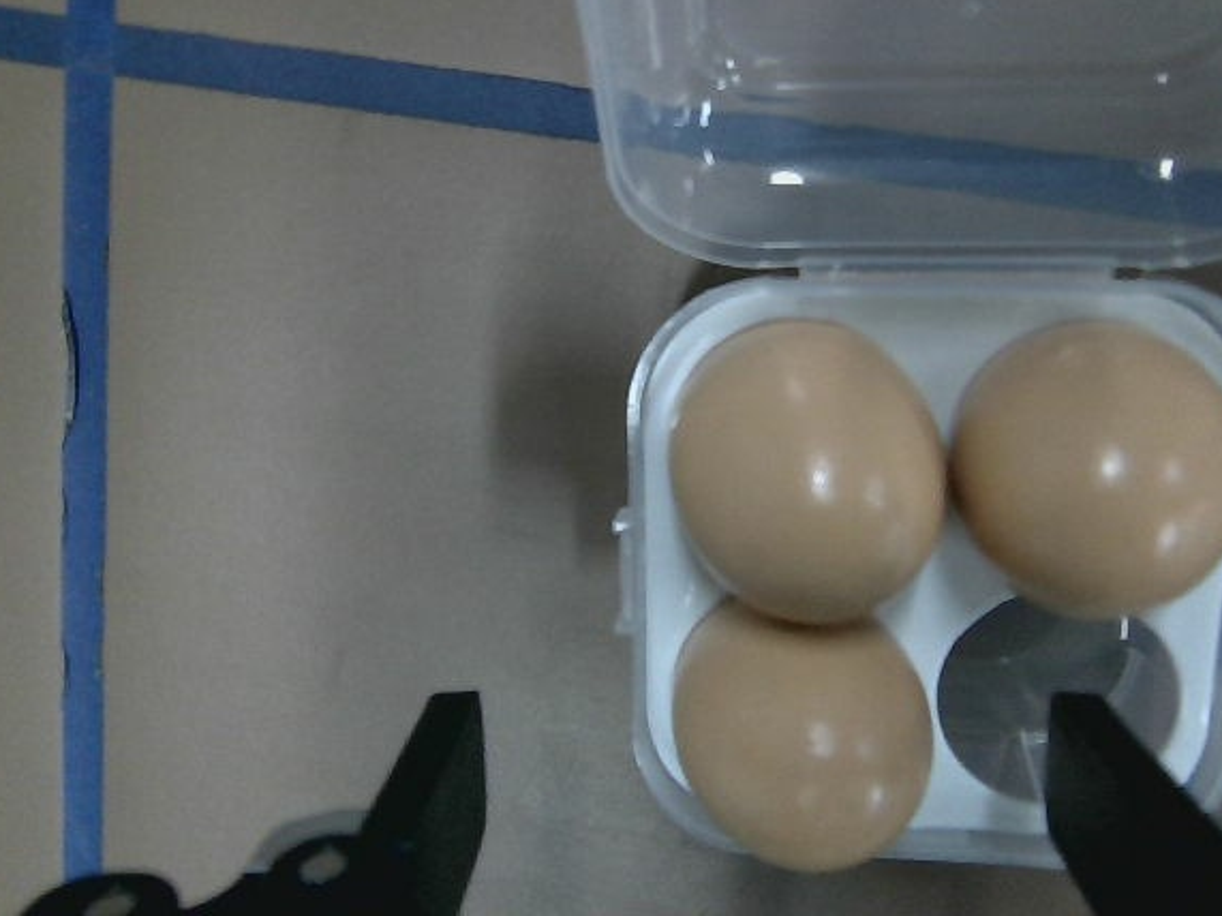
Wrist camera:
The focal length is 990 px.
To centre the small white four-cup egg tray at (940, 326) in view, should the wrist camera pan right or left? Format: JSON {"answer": "right"}
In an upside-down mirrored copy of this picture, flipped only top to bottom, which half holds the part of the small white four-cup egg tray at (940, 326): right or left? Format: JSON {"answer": "right"}
